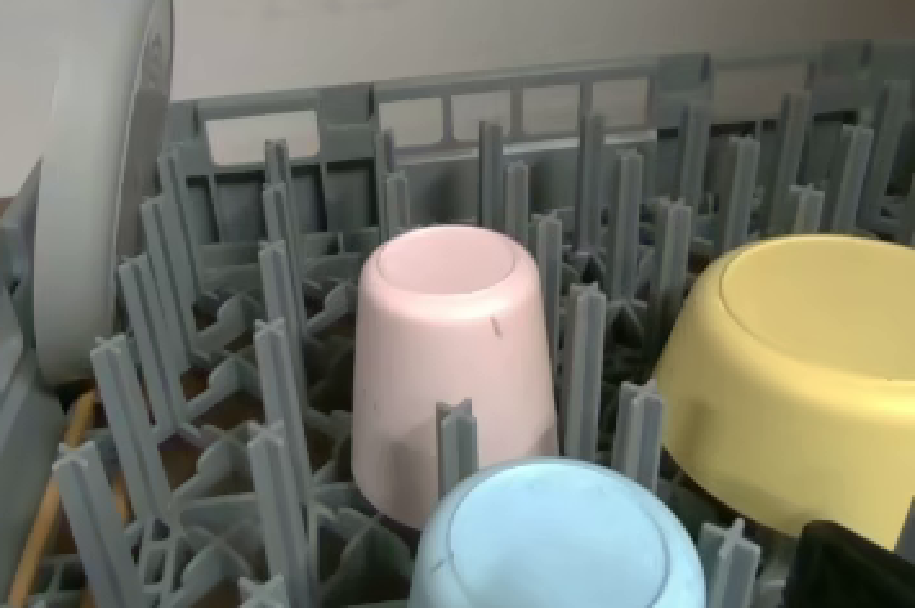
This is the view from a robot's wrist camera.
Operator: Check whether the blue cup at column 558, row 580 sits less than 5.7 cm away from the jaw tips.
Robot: No.
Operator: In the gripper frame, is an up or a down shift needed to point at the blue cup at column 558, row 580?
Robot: Down.
